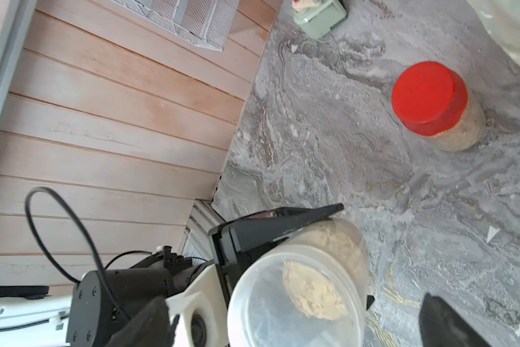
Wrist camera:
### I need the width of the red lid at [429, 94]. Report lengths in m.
0.072

